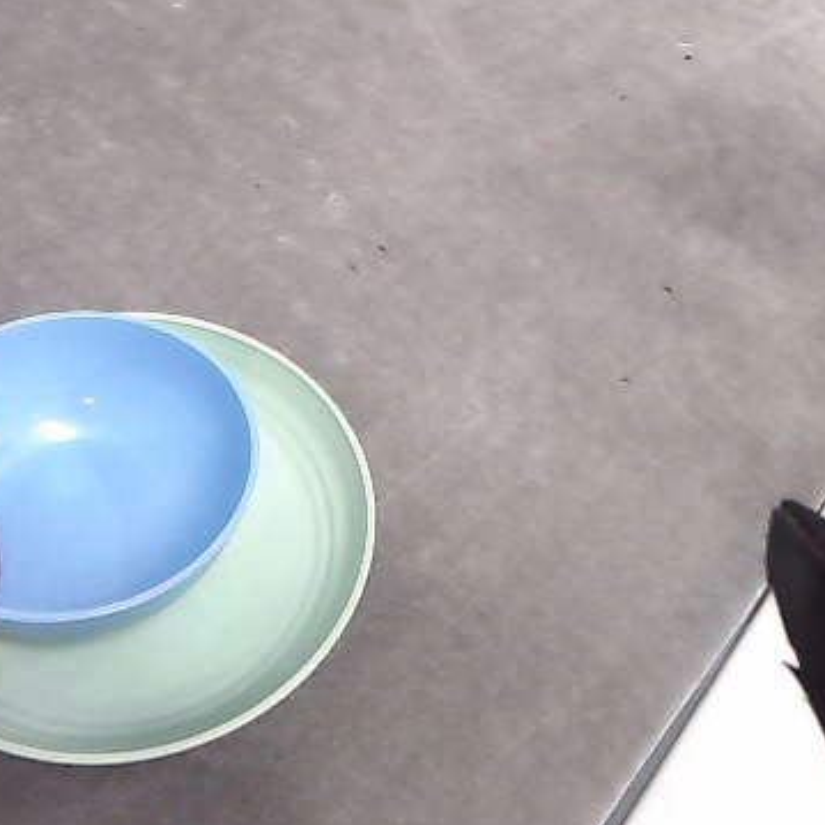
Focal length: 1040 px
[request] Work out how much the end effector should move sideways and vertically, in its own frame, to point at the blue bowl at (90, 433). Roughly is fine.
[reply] The gripper should go 13cm left and 15cm down.
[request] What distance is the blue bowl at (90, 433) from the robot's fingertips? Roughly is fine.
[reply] 35cm in a straight line.
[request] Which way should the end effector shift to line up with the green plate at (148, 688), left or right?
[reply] Hmm, left.
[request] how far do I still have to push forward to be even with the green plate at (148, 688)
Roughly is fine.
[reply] Still 20cm.
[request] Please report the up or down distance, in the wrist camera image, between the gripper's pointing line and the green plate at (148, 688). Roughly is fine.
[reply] You need 20cm down.
